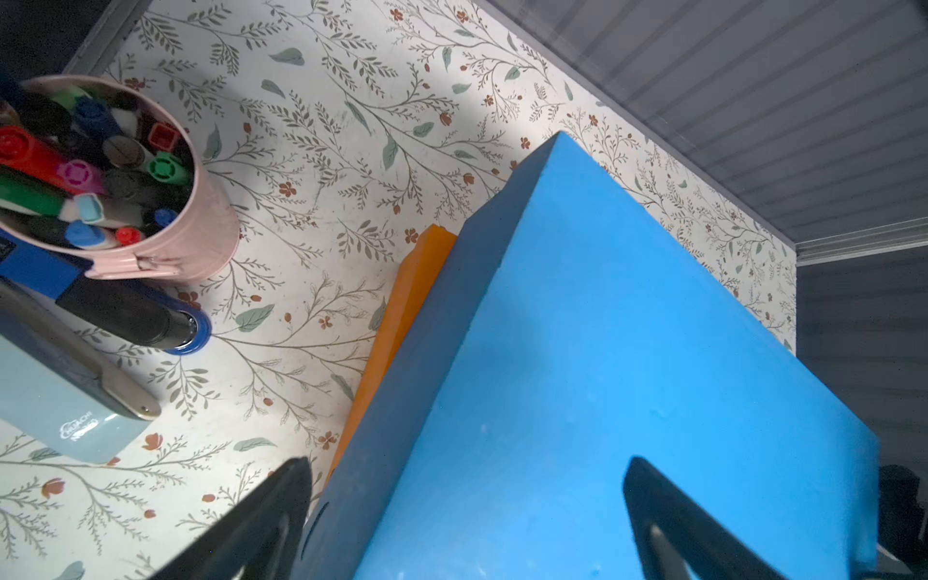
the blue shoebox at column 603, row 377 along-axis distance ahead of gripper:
5.9 cm
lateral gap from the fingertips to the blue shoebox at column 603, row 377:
6.7 cm right
